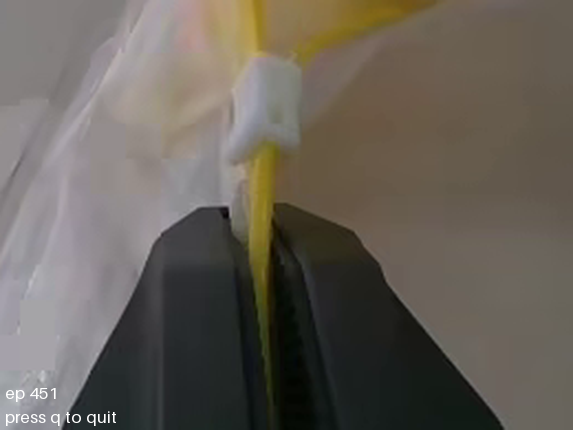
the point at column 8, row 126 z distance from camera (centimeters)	29.1
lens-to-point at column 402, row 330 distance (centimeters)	7.4
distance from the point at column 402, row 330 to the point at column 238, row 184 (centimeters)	2.6
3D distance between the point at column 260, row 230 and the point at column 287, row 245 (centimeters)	0.3
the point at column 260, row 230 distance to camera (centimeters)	8.4
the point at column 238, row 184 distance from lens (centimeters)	9.1
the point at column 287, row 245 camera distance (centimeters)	8.2
